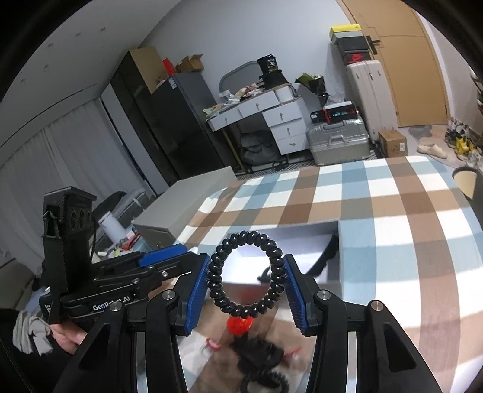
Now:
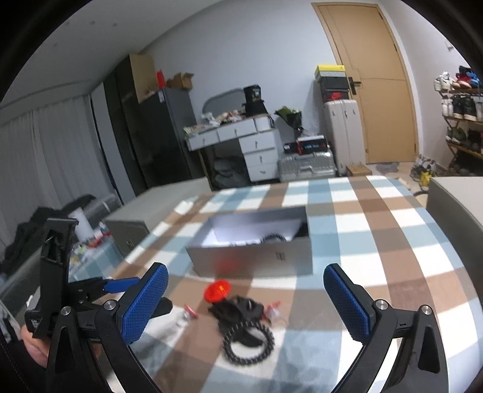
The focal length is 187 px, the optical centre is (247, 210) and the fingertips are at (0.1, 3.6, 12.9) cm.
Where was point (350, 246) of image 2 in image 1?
[388, 268]
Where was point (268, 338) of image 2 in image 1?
[283, 384]
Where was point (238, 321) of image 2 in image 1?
[257, 362]
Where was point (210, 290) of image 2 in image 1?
[233, 320]
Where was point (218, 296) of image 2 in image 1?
[240, 330]
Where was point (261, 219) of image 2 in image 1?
[288, 234]
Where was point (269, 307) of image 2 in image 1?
[289, 353]
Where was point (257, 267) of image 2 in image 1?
[282, 300]
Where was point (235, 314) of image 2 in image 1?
[255, 354]
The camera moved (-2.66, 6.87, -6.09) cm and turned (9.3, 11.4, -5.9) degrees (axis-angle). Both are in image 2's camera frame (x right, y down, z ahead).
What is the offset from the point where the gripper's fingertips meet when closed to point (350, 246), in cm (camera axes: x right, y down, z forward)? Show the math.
Same point in image 1: (388, 268)
Lens distortion: too large to triangulate
Depth ≈ 26.7 cm
Right of the camera ≈ 16.9 cm
Down from the camera ≈ 5.9 cm
From the fingertips = (right, down, depth) − fingertips = (16.9, 5.9, 26.7) − (0.1, 3.6, 12.9) = (16.8, 2.3, 13.8) cm
Is that point where the fingertips would close? no
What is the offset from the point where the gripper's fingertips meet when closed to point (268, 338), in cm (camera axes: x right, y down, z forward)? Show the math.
Same point in image 1: (283, 384)
Lens distortion: too large to triangulate
Depth ≈ 15.6 cm
Right of the camera ≈ 2.2 cm
Down from the camera ≈ 13.0 cm
From the fingertips = (right, down, depth) − fingertips = (2.2, 13.0, 15.6) − (0.1, 3.6, 12.9) = (2.1, 9.4, 2.7) cm
Is that point where the fingertips would close? no
